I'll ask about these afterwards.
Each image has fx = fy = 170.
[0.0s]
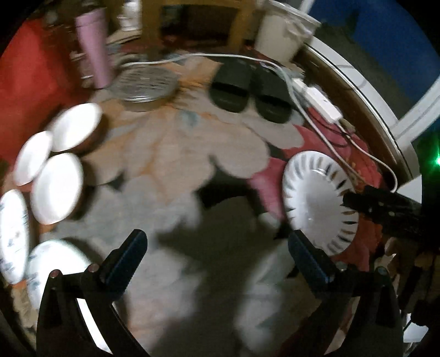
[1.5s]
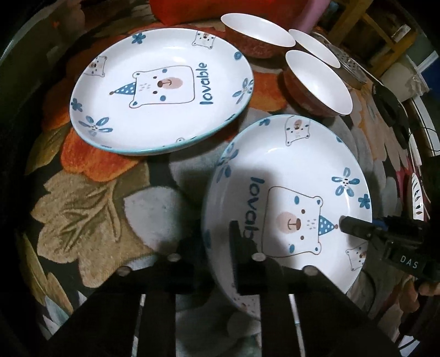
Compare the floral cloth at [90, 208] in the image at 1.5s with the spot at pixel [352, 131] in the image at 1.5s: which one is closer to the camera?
the floral cloth at [90, 208] in the image at 1.5s
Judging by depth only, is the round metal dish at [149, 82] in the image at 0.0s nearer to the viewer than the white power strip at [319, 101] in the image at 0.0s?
yes
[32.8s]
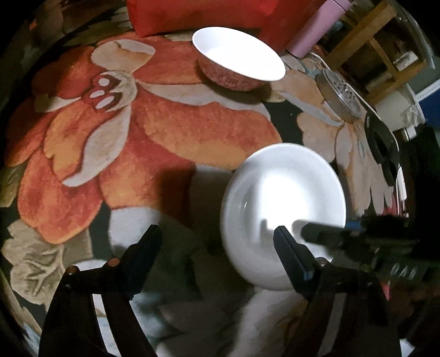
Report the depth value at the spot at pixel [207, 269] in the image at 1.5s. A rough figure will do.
128 mm
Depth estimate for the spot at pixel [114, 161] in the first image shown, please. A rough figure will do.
245 mm
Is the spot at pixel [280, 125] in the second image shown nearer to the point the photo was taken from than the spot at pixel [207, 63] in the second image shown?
yes
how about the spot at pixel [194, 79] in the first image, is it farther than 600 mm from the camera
no
